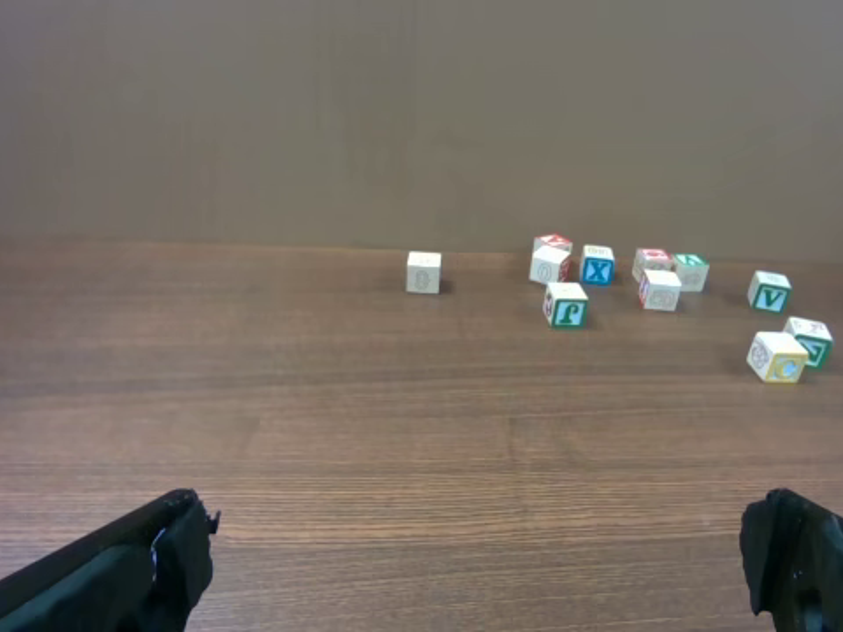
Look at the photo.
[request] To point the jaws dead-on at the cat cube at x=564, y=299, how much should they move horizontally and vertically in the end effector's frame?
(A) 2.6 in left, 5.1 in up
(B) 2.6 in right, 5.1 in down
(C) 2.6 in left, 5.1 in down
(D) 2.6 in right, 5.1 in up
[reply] B
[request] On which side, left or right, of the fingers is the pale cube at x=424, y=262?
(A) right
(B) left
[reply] B
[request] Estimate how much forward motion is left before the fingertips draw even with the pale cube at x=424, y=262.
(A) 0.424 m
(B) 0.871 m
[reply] A
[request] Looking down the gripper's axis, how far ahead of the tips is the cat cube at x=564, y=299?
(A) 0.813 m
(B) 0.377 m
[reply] B
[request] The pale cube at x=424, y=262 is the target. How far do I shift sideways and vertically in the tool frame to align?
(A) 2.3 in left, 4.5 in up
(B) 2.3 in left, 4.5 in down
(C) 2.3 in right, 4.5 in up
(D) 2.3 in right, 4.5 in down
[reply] B
